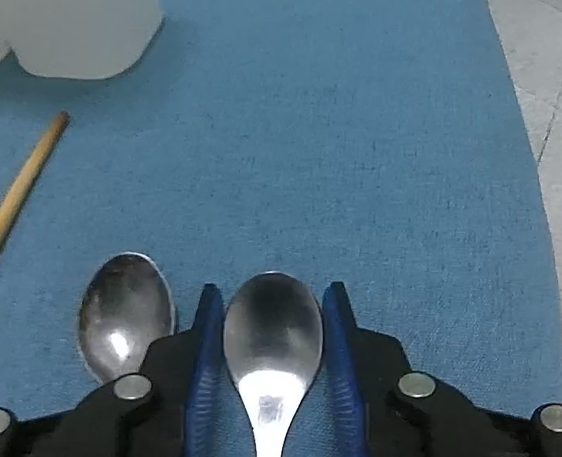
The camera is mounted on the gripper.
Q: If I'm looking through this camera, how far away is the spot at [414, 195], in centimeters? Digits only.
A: 15.5
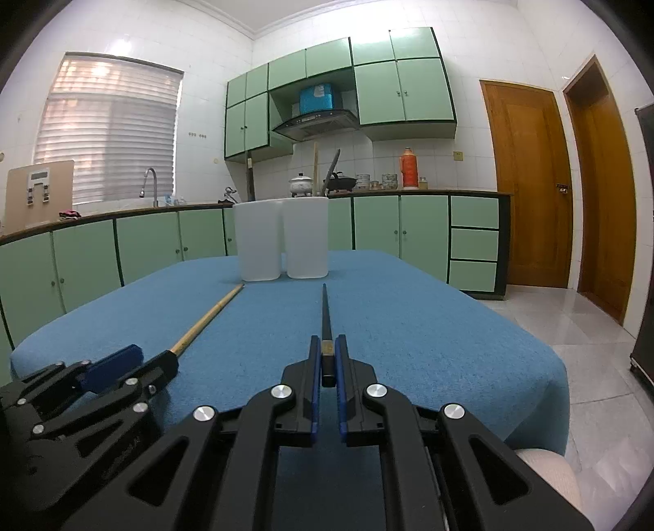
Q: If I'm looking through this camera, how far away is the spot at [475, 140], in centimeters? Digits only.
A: 178.0
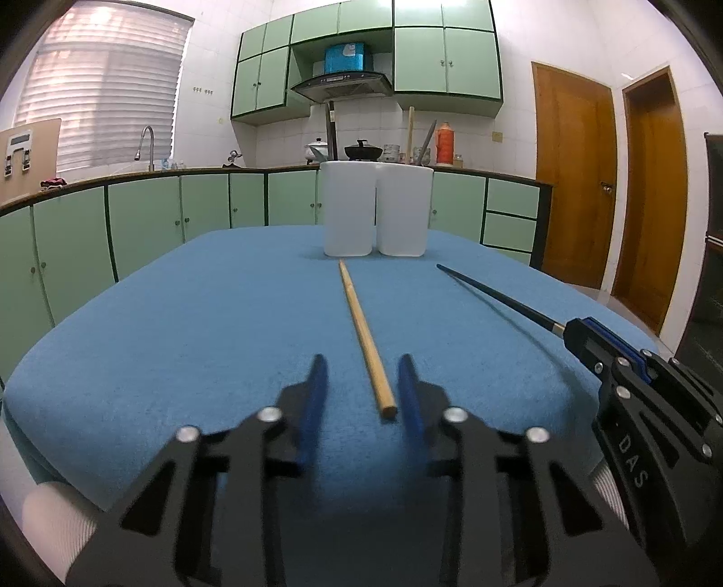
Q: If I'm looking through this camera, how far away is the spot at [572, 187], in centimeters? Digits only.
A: 180.6
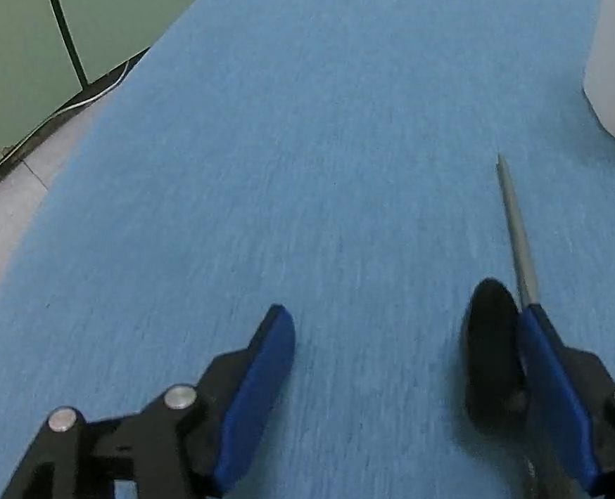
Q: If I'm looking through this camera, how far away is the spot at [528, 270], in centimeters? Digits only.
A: 13.5
